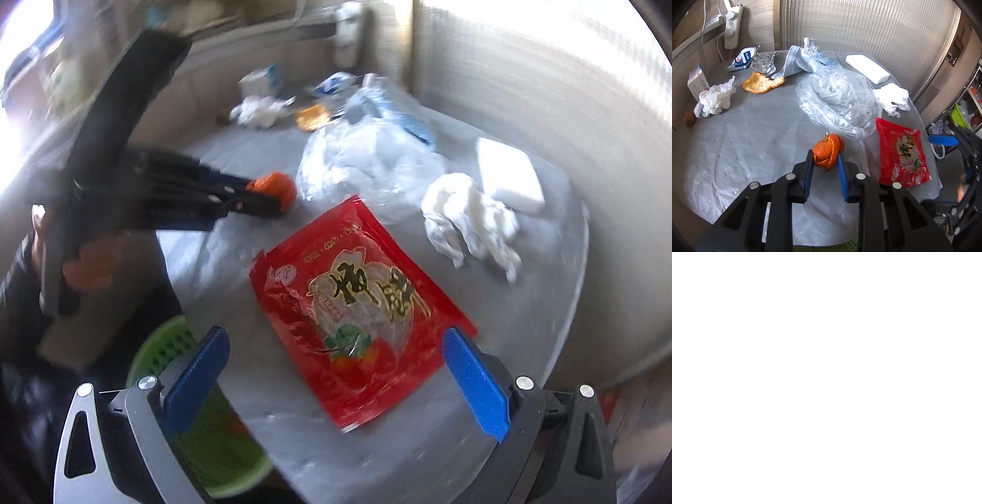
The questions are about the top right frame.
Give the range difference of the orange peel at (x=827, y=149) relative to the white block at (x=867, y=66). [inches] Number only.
-5.1
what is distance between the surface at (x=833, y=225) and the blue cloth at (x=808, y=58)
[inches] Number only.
9.4
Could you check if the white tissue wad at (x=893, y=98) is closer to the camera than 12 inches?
yep
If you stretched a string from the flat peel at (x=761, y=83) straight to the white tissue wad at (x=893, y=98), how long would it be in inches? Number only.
8.8
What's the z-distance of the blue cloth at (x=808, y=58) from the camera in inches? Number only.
7.1
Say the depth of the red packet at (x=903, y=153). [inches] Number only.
5.0
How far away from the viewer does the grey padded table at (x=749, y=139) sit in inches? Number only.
5.1
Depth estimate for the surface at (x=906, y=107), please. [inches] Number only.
6.7
